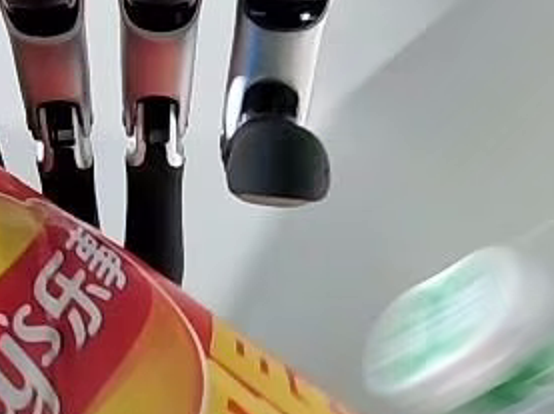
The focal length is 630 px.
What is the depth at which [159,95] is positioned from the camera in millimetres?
143

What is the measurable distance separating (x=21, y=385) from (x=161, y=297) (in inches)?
1.20

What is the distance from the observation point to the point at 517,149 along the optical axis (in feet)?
1.847

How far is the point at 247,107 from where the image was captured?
0.131m

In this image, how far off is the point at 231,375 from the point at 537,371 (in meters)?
0.130

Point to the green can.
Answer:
(491, 355)

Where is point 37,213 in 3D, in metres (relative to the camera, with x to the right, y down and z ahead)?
(-0.041, 0.001, 0.104)

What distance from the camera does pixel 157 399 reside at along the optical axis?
0.105m

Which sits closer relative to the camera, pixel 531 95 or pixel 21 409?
pixel 21 409

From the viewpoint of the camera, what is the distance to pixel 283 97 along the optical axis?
0.132 m

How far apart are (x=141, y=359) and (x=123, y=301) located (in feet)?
0.034

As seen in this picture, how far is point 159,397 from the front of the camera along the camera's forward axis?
10.5 cm

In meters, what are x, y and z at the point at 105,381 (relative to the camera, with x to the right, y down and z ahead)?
(-0.028, 0.029, 0.102)

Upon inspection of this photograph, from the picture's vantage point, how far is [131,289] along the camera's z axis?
11.1cm

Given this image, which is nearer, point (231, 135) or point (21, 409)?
point (21, 409)

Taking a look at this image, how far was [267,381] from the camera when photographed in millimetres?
120

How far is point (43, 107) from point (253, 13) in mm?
57
